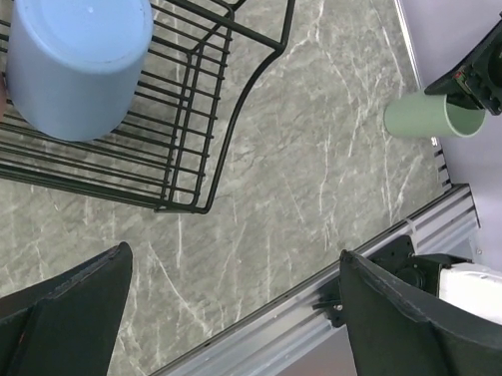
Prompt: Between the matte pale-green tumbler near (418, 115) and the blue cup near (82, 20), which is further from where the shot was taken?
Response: The matte pale-green tumbler is further.

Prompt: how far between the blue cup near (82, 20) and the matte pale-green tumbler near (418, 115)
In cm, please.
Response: Just about 50.5 centimetres.

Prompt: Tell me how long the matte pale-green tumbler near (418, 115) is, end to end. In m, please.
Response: Around 0.141 metres, longest side.

